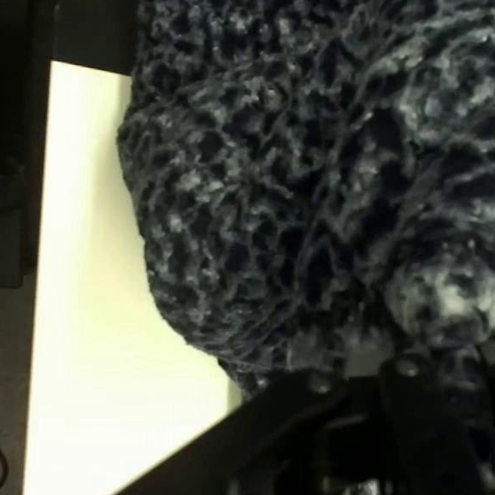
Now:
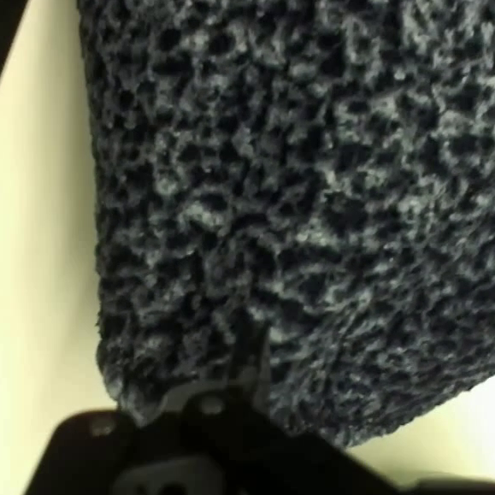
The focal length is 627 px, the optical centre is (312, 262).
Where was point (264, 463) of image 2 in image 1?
on the gripper
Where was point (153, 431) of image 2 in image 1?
on the gripper
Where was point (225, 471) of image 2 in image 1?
on the gripper
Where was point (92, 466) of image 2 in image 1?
on the gripper
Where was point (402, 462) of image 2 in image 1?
out of view
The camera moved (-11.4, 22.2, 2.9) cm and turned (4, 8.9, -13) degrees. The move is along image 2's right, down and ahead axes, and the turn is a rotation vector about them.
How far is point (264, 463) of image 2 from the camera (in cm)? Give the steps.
In image 1: it moves with the camera, so can't triangulate
Estimated depth ≈ 9.2 cm
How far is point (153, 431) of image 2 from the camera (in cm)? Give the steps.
In image 1: it moves with the camera, so can't triangulate
Estimated depth ≈ 11.5 cm
